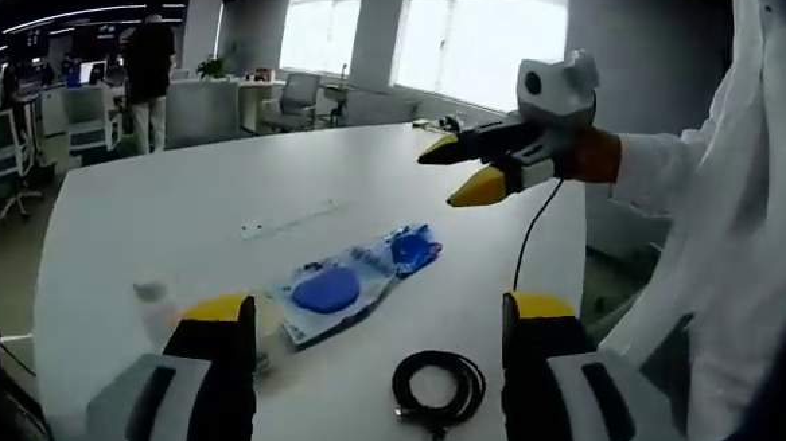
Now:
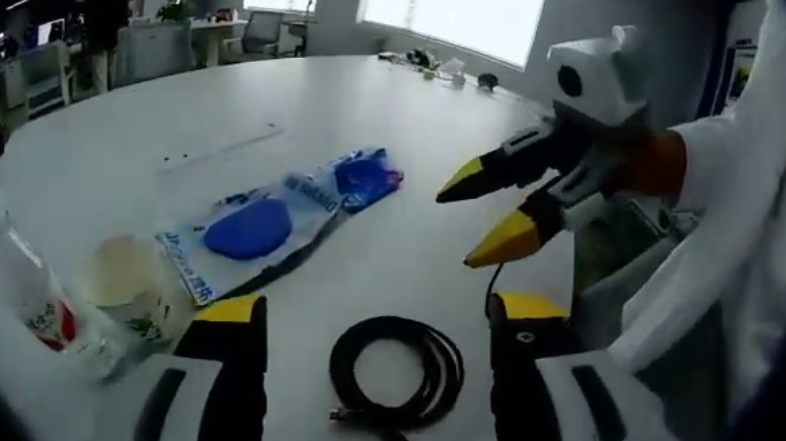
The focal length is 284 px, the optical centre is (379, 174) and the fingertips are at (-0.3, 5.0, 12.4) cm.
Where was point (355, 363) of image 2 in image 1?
[410, 380]
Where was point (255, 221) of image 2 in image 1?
[330, 284]
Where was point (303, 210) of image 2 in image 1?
[368, 276]
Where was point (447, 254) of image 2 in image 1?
[476, 304]
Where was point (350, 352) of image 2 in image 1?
[406, 374]
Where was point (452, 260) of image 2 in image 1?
[480, 310]
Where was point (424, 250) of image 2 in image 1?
[459, 304]
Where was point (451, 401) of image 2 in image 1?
[476, 405]
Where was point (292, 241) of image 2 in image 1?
[362, 299]
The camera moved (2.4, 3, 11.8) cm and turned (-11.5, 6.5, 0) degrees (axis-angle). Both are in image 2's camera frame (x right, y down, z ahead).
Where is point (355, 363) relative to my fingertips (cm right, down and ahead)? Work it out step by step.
Same point in image 1: (410, 380)
Lens distortion: too large to triangulate
Depth by eye ≈ 19.8 cm
Right of the camera ≈ -2.0 cm
Down from the camera ≈ 15.8 cm
From the fingertips = (right, down, depth) − fingertips = (-2.0, 15.8, 19.8) − (-0.3, 5.0, 12.4) = (-1.7, 10.8, 7.4) cm
Between the fingers? no
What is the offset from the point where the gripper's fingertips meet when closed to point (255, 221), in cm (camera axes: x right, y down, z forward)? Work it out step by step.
Same point in image 1: (330, 284)
Lens distortion: too large to triangulate
Depth by eye ≈ 29.9 cm
Right of the camera ≈ -14.2 cm
Down from the camera ≈ 5.4 cm
From the fingertips = (right, down, depth) − fingertips = (-14.2, 5.4, 29.9) − (-0.3, 5.0, 12.4) = (-13.9, 0.4, 17.5) cm
Between the fingers? no
